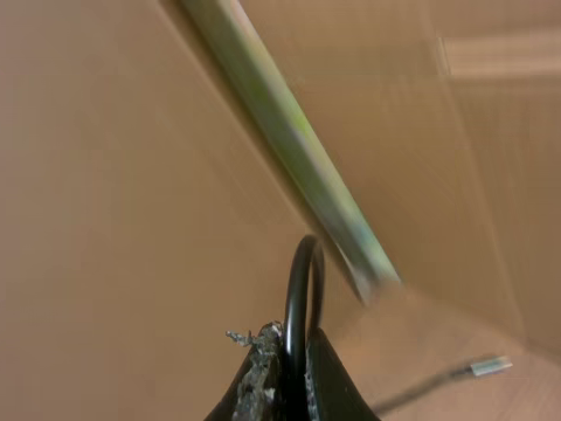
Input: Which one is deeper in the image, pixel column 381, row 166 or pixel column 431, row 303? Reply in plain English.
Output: Of pixel column 431, row 303 and pixel column 381, row 166, the one with the larger depth is pixel column 431, row 303.
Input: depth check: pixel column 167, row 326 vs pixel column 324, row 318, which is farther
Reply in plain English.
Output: Ranking pixel column 167, row 326 and pixel column 324, row 318 by depth, the farther comes out as pixel column 324, row 318.
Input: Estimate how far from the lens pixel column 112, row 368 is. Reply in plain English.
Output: Along the camera's viewing axis, pixel column 112, row 368 is 44.0 cm out.
